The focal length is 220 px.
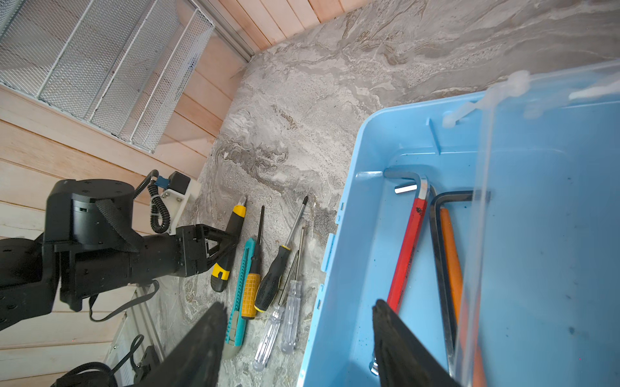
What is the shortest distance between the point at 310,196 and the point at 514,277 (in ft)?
0.72

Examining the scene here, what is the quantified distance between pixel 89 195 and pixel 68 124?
402 mm

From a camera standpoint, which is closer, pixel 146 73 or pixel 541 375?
pixel 541 375

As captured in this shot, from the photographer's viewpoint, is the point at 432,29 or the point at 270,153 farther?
the point at 270,153

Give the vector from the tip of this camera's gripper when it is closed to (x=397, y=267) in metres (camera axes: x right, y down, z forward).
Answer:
(0.097, 0.018, 0.108)

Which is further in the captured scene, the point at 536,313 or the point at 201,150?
the point at 201,150

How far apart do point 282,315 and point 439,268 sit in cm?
19.4

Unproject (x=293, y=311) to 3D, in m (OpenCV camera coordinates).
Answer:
(-0.002, 0.138, 0.263)

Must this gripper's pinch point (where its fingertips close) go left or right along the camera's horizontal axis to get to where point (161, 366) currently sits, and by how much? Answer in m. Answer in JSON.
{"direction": "left", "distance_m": 0.037}

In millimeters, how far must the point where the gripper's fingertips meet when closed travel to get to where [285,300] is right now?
210

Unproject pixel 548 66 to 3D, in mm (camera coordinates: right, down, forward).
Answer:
(227, -104, 194)

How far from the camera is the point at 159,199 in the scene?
0.32m

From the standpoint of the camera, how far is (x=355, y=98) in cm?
33.0

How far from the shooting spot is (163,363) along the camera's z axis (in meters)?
0.06

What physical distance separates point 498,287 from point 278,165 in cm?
31.4

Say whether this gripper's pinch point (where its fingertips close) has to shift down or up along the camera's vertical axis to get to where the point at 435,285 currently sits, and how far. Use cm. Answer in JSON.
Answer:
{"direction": "down", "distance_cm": 2.8}

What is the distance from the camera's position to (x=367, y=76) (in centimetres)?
32.9

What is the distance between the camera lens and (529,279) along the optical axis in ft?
0.51

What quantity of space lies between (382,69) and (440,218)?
22.2 cm

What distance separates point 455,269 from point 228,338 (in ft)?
0.97

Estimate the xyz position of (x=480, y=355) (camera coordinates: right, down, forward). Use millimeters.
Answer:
(135, 112, 157)

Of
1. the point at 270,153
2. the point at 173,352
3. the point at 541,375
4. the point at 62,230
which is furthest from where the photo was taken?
the point at 270,153

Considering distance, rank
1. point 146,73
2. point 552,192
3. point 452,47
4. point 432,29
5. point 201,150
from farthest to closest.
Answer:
1. point 201,150
2. point 146,73
3. point 432,29
4. point 452,47
5. point 552,192

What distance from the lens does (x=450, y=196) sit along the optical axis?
194 mm

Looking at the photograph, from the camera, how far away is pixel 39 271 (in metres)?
0.22

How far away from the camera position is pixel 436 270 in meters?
0.19

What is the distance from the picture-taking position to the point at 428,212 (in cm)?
20.9
